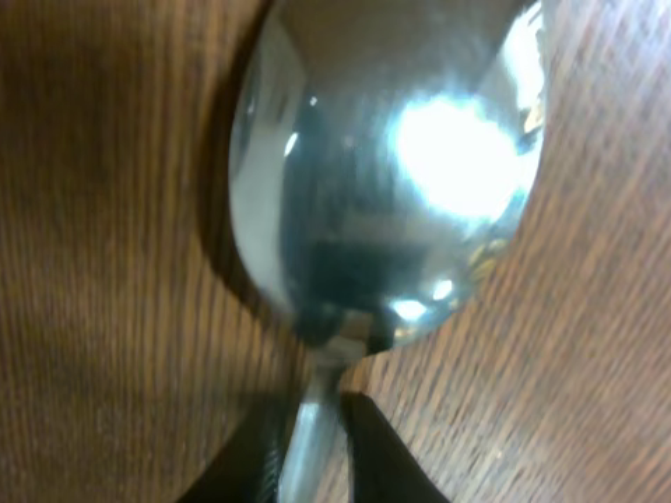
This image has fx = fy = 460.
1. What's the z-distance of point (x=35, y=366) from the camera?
about 8.8 cm
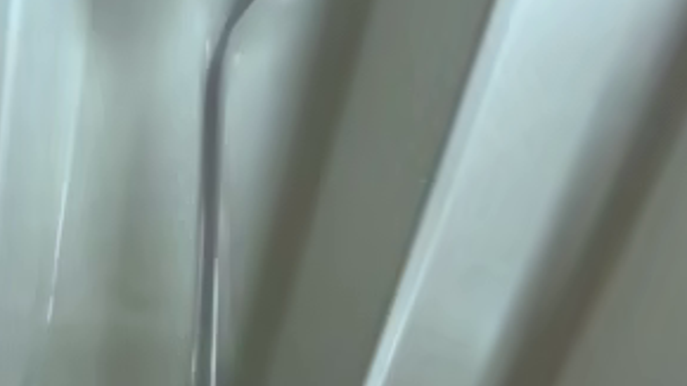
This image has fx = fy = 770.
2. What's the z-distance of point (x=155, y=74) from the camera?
about 20.5 cm
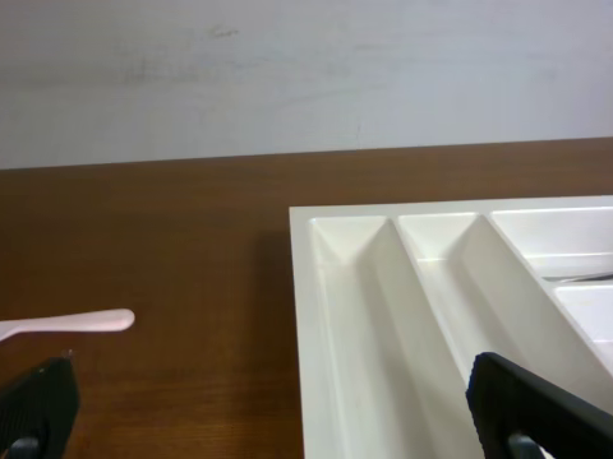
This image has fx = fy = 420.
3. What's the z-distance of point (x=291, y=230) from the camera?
about 35.6 cm
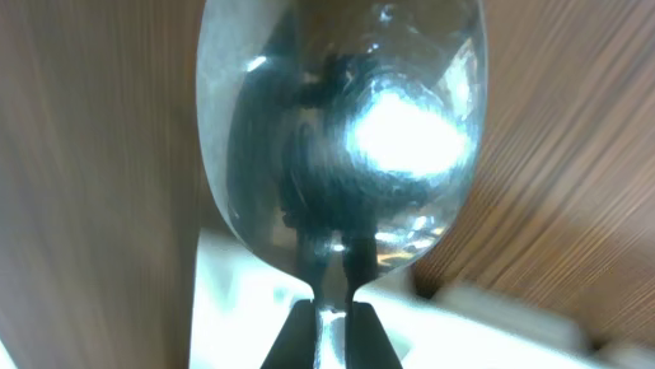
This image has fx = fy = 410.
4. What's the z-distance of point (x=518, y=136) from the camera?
about 17.9 cm
